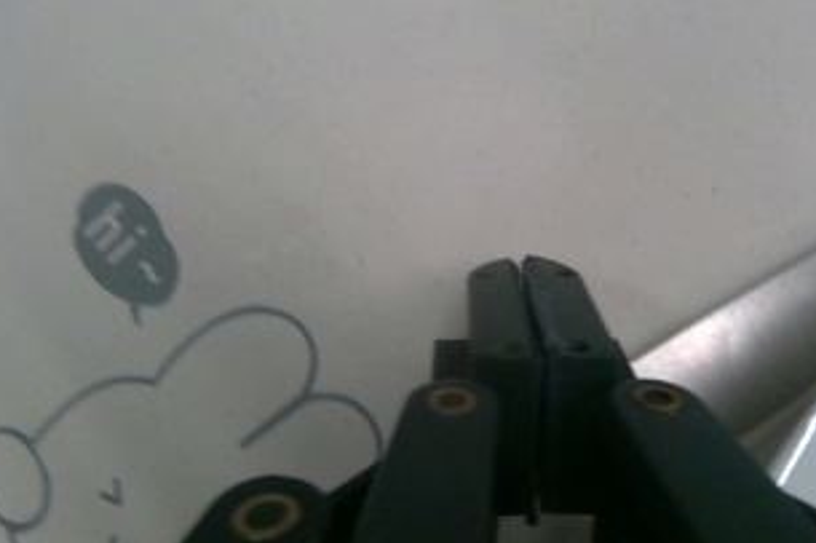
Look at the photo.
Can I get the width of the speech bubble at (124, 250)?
about 1.8 centimetres
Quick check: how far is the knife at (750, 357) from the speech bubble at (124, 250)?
about 12.9 centimetres
